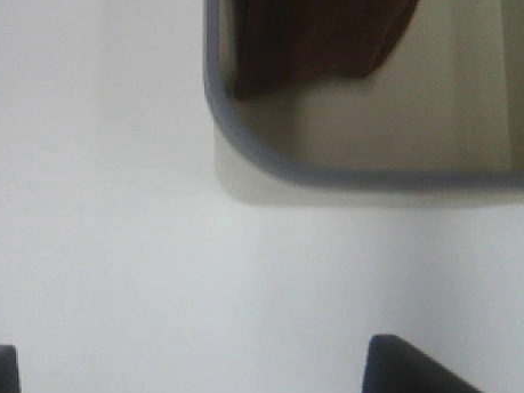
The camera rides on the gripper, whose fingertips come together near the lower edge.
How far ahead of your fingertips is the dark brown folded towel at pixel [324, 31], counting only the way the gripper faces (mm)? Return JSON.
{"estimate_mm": 344}
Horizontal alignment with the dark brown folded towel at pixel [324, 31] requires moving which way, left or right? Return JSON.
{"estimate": "right"}
